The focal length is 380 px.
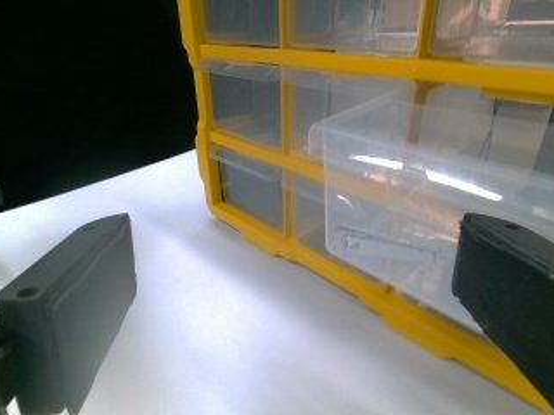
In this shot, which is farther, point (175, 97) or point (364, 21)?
point (175, 97)

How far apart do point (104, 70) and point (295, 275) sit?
84.2 cm

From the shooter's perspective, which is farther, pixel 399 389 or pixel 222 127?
pixel 222 127

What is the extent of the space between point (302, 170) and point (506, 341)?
0.273m

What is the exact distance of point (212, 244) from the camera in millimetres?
445

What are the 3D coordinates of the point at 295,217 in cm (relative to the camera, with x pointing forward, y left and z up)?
(39.1, -1.8, -1.0)

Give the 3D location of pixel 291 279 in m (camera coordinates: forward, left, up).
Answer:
(0.387, -0.015, -0.073)

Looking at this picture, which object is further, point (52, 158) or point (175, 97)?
point (175, 97)

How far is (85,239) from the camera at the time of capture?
0.262ft

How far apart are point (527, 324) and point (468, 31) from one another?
197mm

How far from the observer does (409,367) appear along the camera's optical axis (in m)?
0.292

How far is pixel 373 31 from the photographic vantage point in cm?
26.0

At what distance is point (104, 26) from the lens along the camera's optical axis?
920mm

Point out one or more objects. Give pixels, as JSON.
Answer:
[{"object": "open drawer", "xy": [457, 199]}]

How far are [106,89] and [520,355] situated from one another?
1069mm

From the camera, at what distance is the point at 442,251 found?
193 millimetres

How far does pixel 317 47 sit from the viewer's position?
0.971 ft

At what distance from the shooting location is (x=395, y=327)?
1.061 ft
